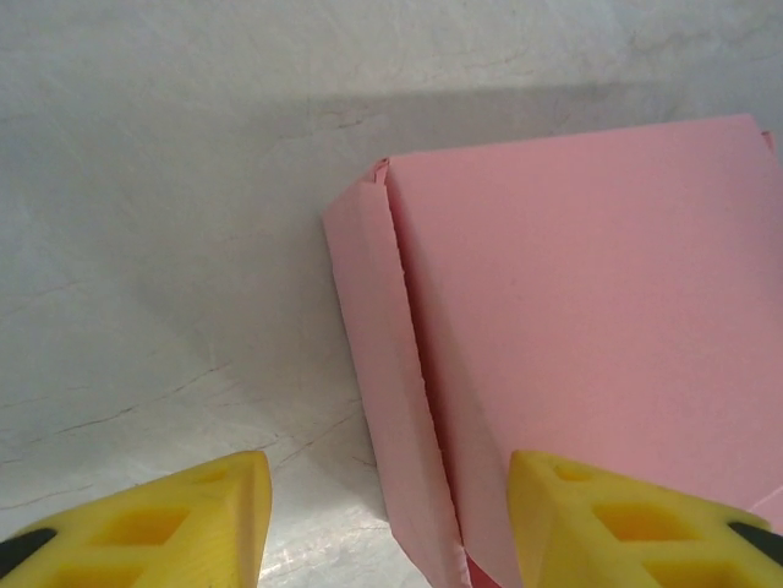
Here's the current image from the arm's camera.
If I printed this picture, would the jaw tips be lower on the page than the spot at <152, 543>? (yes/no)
No.
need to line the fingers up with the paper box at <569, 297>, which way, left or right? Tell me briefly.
To line up with the paper box at <569, 297>, the gripper must shift right.
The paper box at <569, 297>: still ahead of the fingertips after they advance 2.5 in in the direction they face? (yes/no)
no
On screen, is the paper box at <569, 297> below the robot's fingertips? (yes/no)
No.
